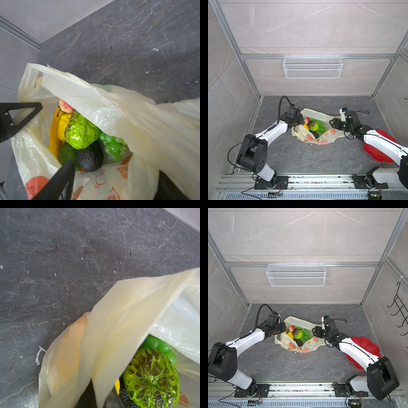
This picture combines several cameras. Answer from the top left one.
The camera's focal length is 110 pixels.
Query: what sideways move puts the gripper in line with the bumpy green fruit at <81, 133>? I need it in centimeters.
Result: Left 5.2 cm
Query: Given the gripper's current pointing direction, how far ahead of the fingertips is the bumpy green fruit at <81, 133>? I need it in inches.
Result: 3.8 in
